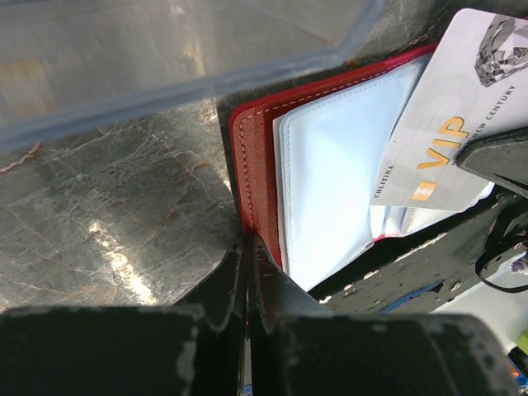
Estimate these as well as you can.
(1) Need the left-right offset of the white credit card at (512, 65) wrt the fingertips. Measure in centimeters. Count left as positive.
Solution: -9.1
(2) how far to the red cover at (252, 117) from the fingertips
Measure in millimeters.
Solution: 57
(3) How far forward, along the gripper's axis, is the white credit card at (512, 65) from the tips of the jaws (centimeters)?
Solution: 3.1
